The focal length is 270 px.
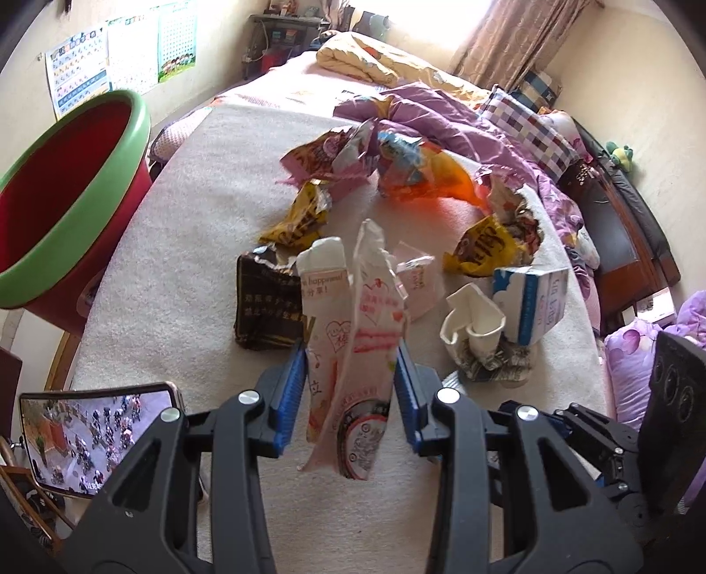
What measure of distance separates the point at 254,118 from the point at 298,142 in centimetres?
7.6

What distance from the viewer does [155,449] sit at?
0.050m

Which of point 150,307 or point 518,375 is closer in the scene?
point 150,307

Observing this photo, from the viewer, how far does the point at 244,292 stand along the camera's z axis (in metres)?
0.139

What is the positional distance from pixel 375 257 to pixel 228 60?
265.7 cm

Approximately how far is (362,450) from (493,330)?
12.2cm

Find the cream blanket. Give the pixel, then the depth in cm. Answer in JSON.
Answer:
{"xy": [199, 247], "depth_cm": 17.4}

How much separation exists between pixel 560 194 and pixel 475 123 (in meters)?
0.530

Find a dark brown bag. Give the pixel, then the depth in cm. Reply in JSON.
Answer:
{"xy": [265, 305], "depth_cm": 14.1}

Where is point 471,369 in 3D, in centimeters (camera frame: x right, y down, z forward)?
(8.4, 6.5, 16.9)

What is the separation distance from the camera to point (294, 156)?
0.623ft

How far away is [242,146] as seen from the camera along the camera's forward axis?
0.242 meters

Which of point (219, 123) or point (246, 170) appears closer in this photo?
point (246, 170)

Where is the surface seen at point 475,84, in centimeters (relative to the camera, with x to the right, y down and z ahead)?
(119.4, -184.9, 193.4)

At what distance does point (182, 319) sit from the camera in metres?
0.146

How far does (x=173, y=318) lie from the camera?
0.145 metres

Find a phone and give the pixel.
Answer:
(93, 437)

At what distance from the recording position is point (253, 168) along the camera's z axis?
228mm

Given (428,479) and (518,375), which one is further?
(518,375)

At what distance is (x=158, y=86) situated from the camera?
1.080 metres
